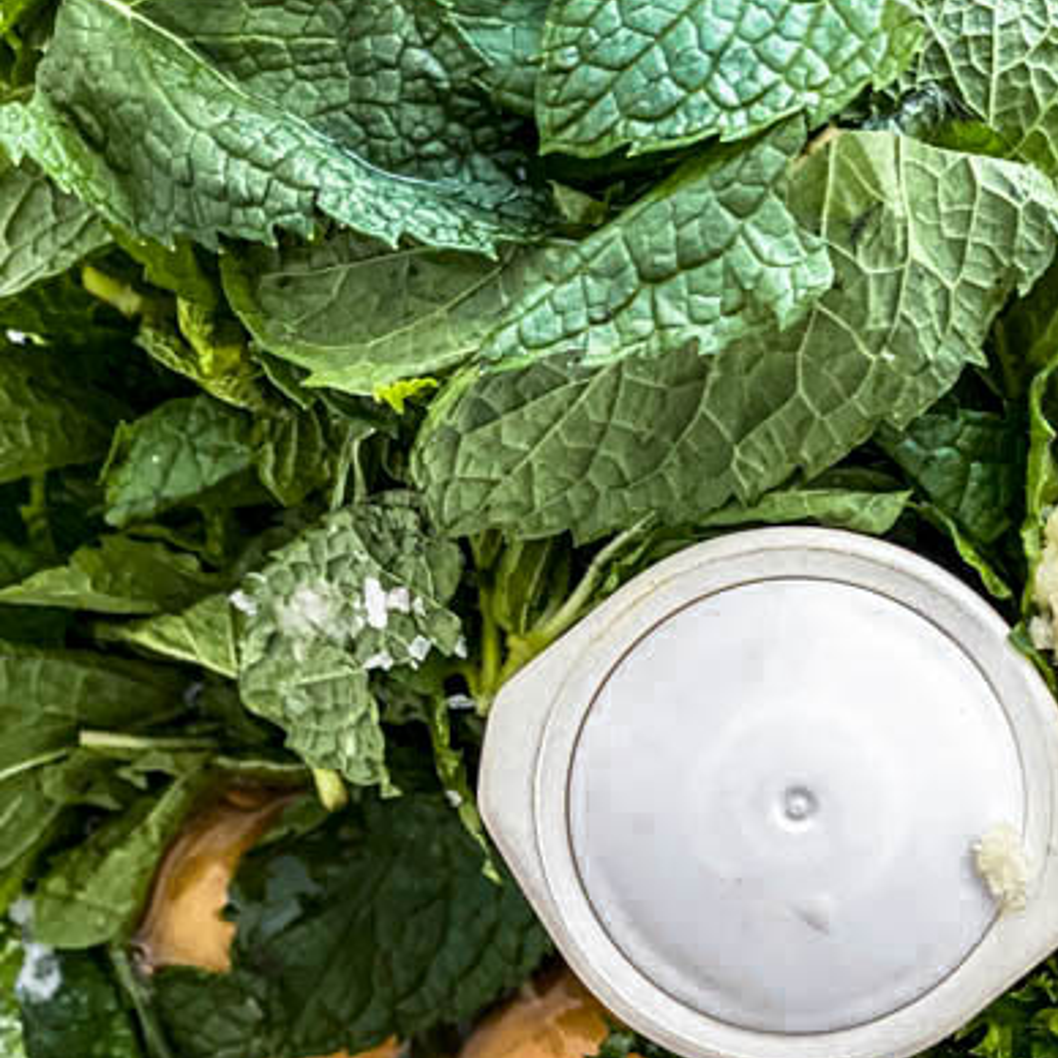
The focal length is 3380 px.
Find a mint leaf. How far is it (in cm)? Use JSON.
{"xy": [762, 385], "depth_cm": 32.9}
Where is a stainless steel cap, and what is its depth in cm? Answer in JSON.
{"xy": [792, 805], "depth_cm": 32.7}
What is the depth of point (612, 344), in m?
0.32
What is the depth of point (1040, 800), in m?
0.34
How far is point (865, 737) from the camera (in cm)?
32.8
